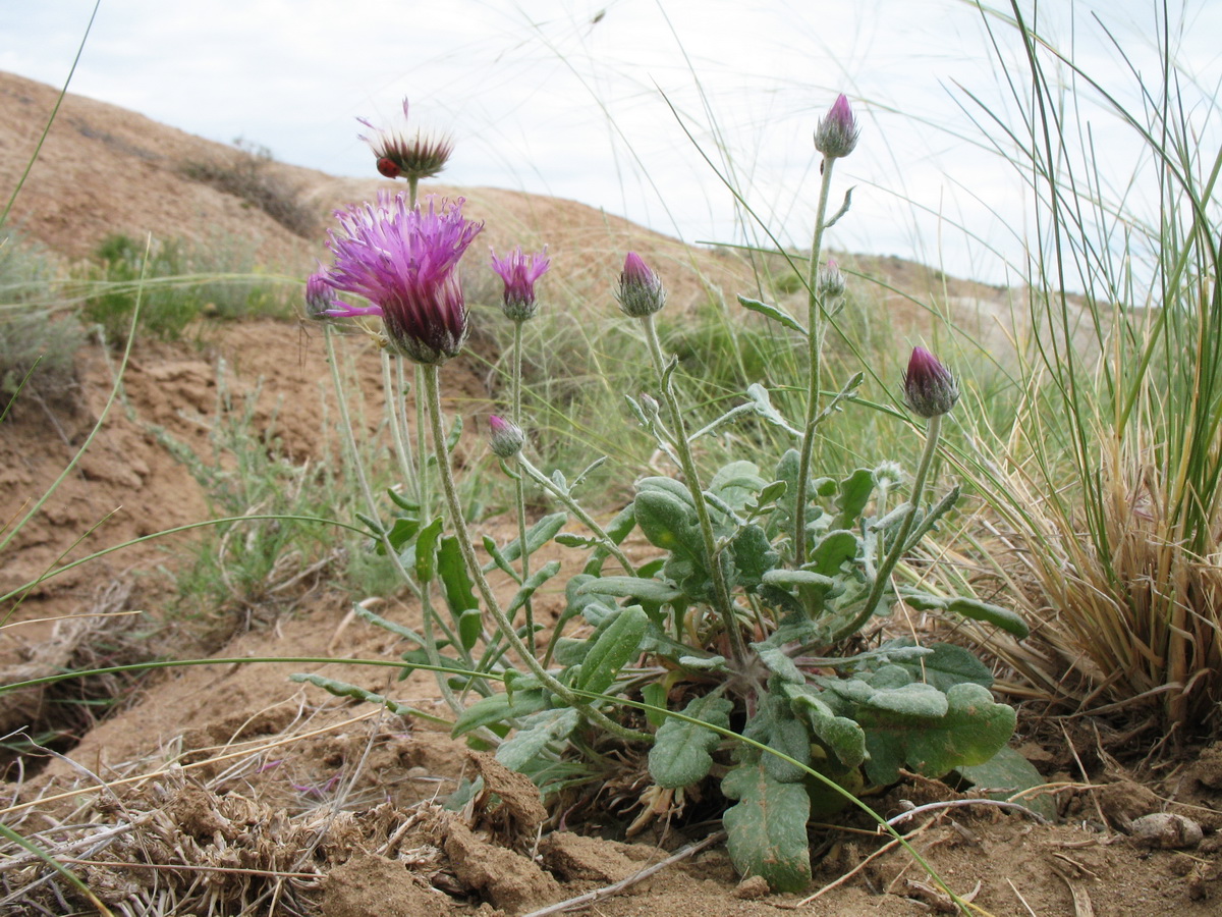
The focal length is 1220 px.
If I'm looking through this camera, how far away is the small pebble seen at (1166, 831) (cm)? Digits only.
Answer: 30.2
For this image, determine the depth of the purple thistle flower seen at (405, 271). Answer in cm. Digits only.
Answer: 28.2
Given the gray-green woolly leaf seen at (936, 735) and the surface at (410, 294), return the one closer to the camera.
Answer: surface at (410, 294)
Is the gap between the camera and the thistle plant seen at (704, 574) smaller than 10 centimeters?
Answer: Nope
Work out how far the thistle plant seen at (704, 574) is from the small pebble seen at (1166, 831). Answer in cm. Digits only.
Answer: 13.5
How far away from the viewer does the hairy flower stem seen at (815, 362) sit (cm)? Digits only.
Answer: 33.6
